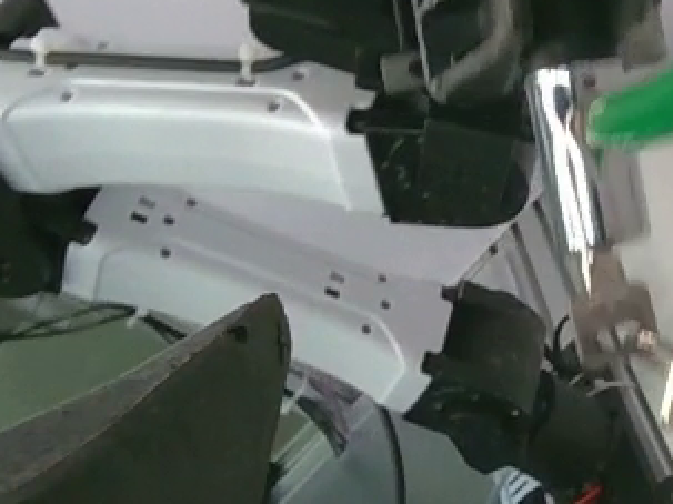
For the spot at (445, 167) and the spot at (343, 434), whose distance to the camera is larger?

The spot at (343, 434)

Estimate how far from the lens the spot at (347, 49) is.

14.5in

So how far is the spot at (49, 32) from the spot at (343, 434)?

21.4in

